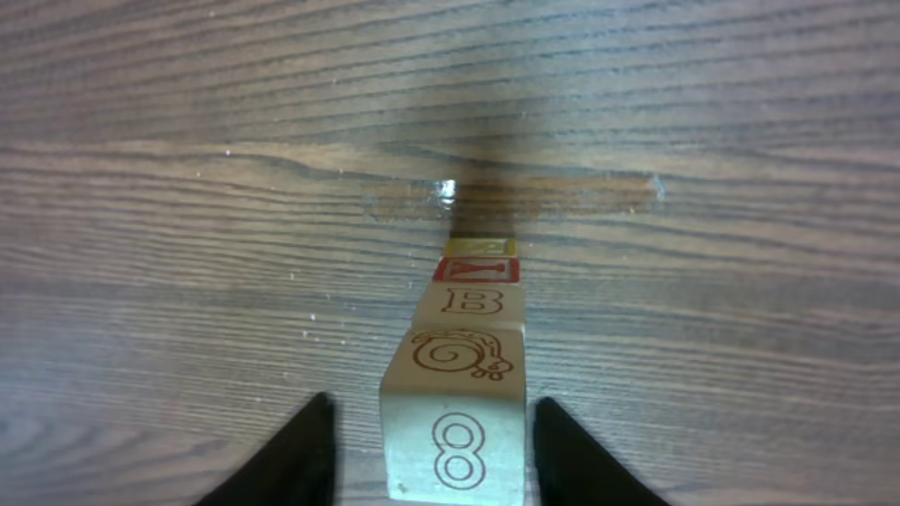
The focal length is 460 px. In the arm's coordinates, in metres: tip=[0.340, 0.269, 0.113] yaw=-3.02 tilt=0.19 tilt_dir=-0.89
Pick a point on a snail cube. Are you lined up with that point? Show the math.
Snail cube: pixel (454, 377)
Spot straight below the gripper: (445, 418)
Offset right in the image ≈ 0.002 m
Offset up in the image ≈ 0.009 m
Image right, in the arm's axes = (cos(yaw), sin(yaw)) = (cos(-3.02), sin(-3.02)) = (-0.993, -0.121)
Image up, in the arm's axes = (-sin(yaw), cos(yaw)) = (0.121, -0.993)
Move = offset right × image right + offset up × image up = 0.002 × (-0.993, -0.121) + 0.009 × (0.121, -0.993) = (-0.001, -0.009) m
New position = tip + move = (0.340, 0.269) + (-0.001, -0.009) = (0.339, 0.260) m
Distance to move = √((-0.001)² + (-0.009)²) = 0.009 m
Lined up (within 0.02 m)? 0.009 < 0.02, so yes
